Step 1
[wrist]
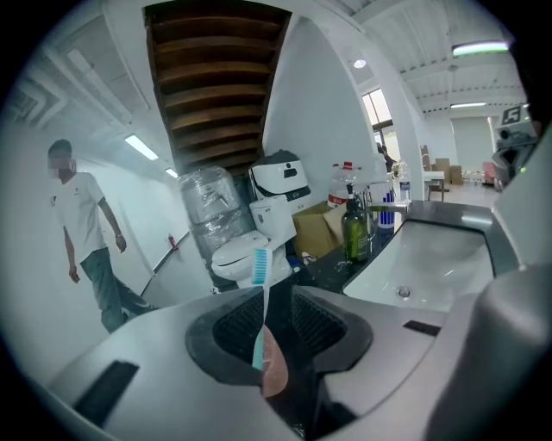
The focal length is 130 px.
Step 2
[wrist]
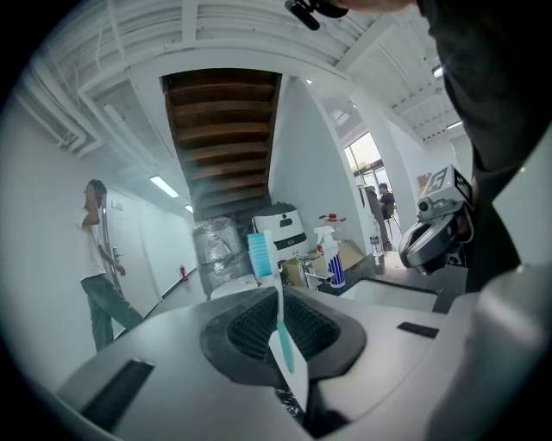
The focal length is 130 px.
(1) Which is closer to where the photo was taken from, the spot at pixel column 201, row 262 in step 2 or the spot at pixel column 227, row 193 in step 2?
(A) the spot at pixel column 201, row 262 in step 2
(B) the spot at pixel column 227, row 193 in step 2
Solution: A
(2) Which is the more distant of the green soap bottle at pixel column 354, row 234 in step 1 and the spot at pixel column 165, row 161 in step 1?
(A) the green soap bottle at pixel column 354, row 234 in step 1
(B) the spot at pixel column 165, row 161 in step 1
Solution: B
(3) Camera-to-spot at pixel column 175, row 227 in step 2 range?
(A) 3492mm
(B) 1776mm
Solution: A
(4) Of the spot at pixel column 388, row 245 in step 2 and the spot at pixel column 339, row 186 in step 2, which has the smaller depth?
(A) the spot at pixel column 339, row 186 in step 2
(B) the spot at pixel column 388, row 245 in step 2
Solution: A
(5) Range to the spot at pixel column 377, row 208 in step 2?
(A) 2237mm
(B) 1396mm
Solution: B
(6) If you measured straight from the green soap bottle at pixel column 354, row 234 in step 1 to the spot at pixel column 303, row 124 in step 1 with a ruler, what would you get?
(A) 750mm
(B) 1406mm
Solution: B
